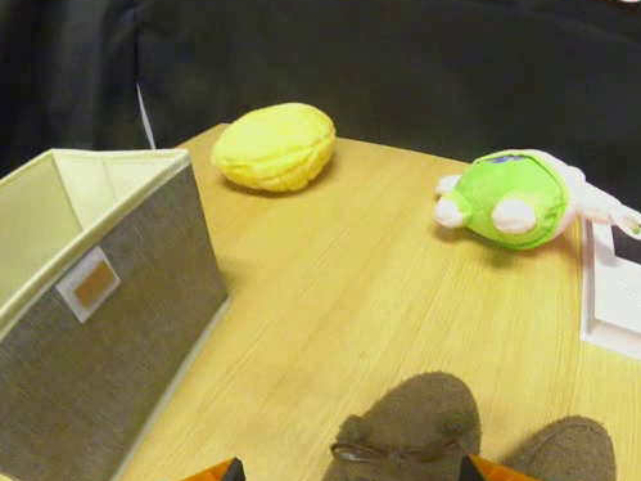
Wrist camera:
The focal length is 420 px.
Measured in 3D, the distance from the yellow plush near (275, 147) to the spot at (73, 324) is 37.6 centimetres.
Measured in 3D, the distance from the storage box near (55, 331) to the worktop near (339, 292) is 27.6 centimetres.
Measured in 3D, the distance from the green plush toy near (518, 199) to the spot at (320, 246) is 22.4 centimetres.
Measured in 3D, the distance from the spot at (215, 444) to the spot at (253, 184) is 37.8 centimetres.
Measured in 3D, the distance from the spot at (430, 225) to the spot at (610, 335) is 25.8 centimetres.
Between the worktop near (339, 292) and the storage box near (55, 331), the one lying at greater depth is the worktop.
